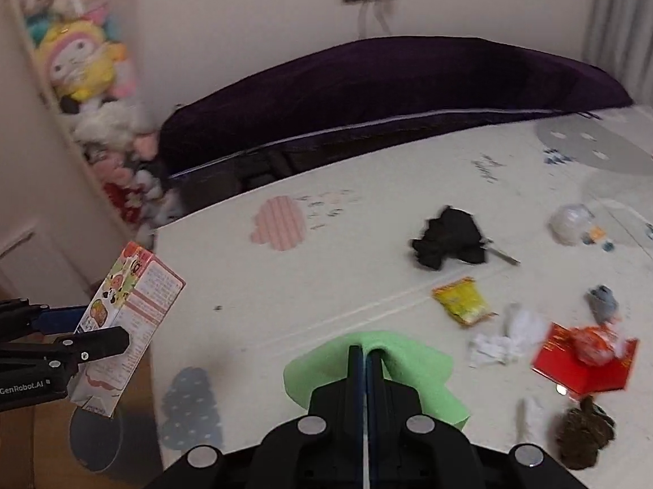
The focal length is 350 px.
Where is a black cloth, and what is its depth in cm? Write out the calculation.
Location: (447, 240)
Edges: (442, 209), (450, 258)
Size in the image = sqrt((450 - 442)**2 + (258 - 209)**2) = 50 px
Real size ~ 7.6 cm
Depth = focal length * real size / size in the image = 350 * 7.6 / 50 = 53.2 cm
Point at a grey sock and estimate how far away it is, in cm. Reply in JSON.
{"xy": [603, 302], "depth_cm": 43.0}
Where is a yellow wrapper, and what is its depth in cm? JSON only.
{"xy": [462, 299], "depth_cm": 47.4}
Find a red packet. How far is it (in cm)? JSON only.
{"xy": [582, 370], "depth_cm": 40.5}
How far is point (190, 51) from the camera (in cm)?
71.1
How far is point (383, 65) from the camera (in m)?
0.73
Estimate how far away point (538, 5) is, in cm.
84.4
